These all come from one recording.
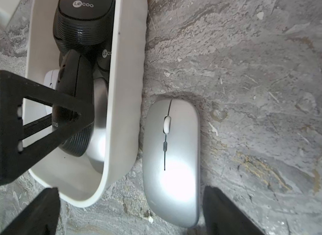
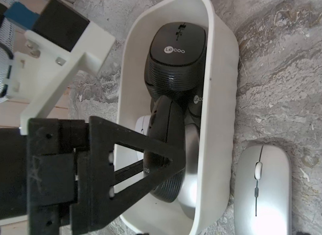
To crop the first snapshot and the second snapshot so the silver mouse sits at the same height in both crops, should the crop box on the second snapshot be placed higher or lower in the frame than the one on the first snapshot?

lower

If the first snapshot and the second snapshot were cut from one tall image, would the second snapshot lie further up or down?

up

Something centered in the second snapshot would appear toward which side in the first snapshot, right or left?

left

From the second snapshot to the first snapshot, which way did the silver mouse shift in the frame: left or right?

left

